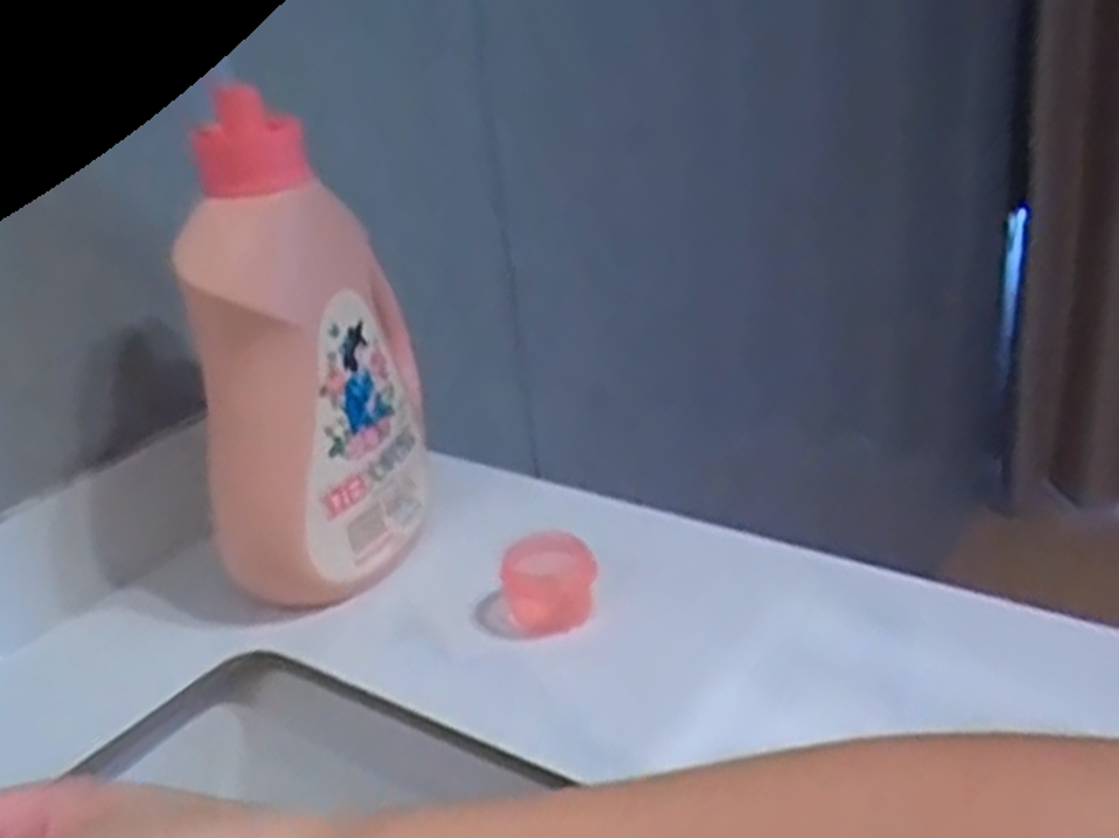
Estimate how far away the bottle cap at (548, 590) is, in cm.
50.8
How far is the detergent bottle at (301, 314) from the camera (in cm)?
52.9
